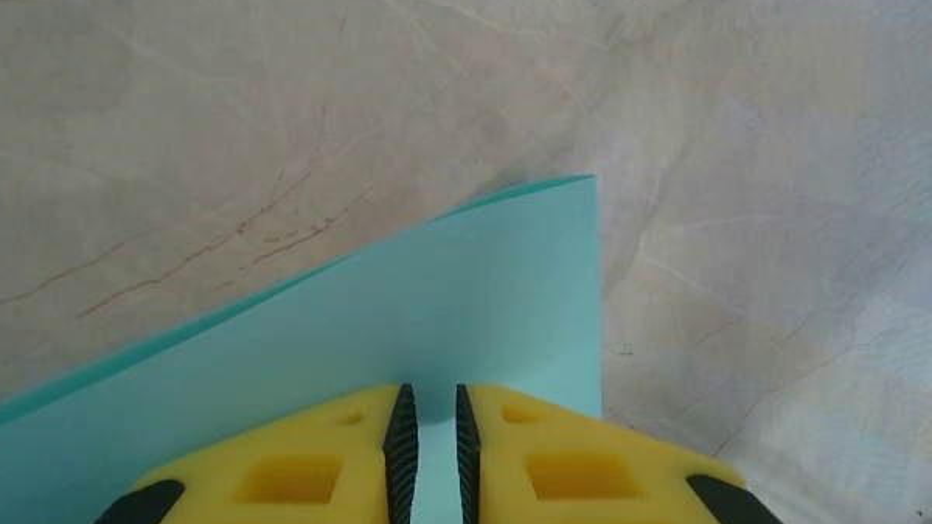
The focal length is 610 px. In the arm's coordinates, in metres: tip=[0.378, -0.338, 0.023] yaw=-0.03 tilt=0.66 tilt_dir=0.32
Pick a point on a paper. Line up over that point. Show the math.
Paper: at (482, 296)
Spot straight below the gripper: (425, 408)
Gap right in the image ≈ 0.011 m
Gap up in the image ≈ 0.016 m
Image right, in the arm's axes = (cos(yaw), sin(yaw)) = (cos(-0.03), sin(-0.03)) = (1.000, -0.030)
Image up, in the arm's axes = (-sin(yaw), cos(yaw)) = (0.030, 1.000)
Move = gap right * image right + gap up * image up = 0.011 * (1.000, -0.030) + 0.016 * (0.030, 1.000) = (0.011, 0.016) m
Target = tip + move = (0.378, -0.338) + (0.011, 0.016) = (0.389, -0.322) m
Length of the move = sqrt(0.011^2 + 0.016^2) = 0.019 m
Lined up already (within 0.02 m)? 0.019 < 0.02, so yes
